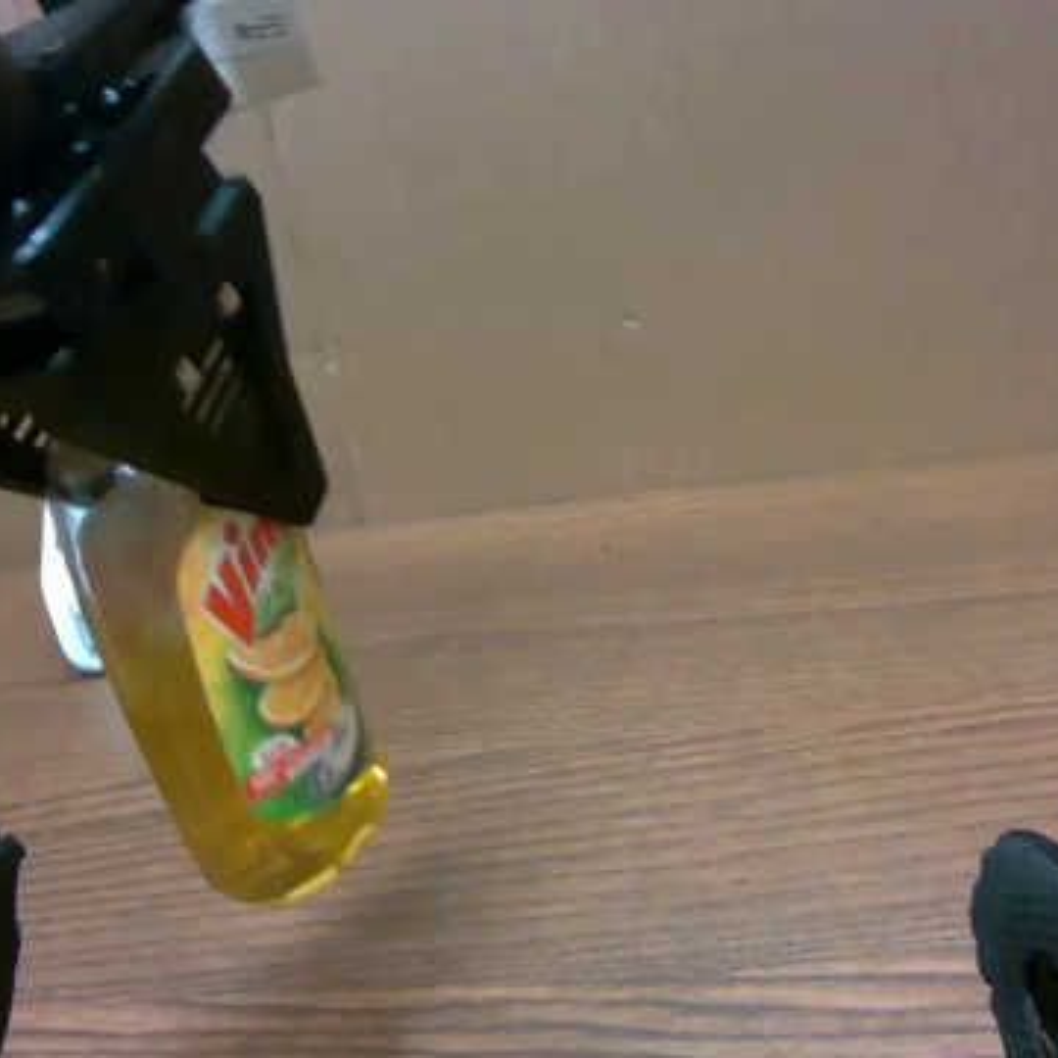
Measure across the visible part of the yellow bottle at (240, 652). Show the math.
Real size ≈ 5.3 cm
Opposite edges: (118, 696), (331, 620)
Size in the image = √((331 − 118)² + (696 − 620)²) = 226 px
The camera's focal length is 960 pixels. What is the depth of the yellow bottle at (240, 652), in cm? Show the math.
Depth = focal length × real size ÷ size in the image = 960 × 5.3 ÷ 226 = 22.5 cm
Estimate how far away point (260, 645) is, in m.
0.226
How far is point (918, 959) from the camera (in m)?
0.290
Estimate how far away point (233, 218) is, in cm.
19.0
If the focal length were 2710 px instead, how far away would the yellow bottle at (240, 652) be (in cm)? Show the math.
Depth = focal length × real size ÷ size in the image = 2710 × 5.3 ÷ 226 = 63.6 cm
